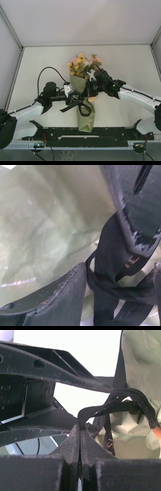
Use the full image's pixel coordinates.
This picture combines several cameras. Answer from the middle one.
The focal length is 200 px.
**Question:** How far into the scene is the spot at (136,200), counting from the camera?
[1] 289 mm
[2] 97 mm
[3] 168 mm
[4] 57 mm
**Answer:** 2

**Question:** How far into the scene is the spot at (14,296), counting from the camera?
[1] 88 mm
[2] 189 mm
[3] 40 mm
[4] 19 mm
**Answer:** 2

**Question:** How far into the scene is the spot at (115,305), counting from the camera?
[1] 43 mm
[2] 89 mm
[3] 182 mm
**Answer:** 3

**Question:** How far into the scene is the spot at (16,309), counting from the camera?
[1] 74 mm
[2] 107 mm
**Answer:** 1

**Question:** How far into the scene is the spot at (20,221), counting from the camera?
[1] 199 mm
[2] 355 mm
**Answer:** 1

